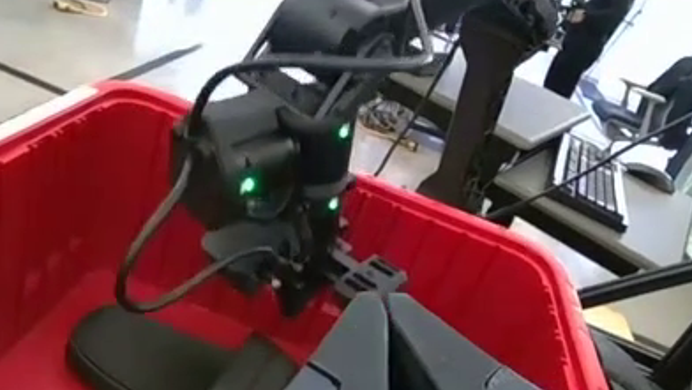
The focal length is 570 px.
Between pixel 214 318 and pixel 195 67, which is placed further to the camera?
pixel 195 67

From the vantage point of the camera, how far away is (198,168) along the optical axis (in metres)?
0.359

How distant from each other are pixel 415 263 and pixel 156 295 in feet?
0.831

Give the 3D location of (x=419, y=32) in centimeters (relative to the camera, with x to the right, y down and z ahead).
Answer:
(4.9, -10.8, 38.7)

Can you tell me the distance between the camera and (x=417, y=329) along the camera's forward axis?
8.7 cm

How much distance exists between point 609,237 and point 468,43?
0.568 metres

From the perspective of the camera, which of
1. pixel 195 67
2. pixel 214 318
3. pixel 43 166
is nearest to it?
pixel 43 166

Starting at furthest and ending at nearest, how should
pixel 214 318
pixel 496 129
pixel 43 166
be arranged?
pixel 496 129
pixel 214 318
pixel 43 166

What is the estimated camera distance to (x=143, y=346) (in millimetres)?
486

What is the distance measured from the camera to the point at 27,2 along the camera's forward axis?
129.89 inches

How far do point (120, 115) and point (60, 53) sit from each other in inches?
109.87

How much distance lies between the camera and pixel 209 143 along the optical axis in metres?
0.346

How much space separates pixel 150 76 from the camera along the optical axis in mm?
3025

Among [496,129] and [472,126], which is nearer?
[472,126]

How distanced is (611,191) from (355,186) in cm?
81.6

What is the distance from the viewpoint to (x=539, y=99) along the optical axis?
1.364 metres

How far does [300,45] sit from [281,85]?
0.093ft

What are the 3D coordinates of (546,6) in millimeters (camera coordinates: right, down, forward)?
(179, -168, 517)

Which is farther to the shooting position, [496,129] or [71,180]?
[496,129]

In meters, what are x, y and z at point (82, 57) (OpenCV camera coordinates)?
(-1.363, -0.711, 2.928)

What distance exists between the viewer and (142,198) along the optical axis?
51.7cm

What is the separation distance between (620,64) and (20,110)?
4.385m

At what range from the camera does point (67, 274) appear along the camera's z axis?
1.620 feet
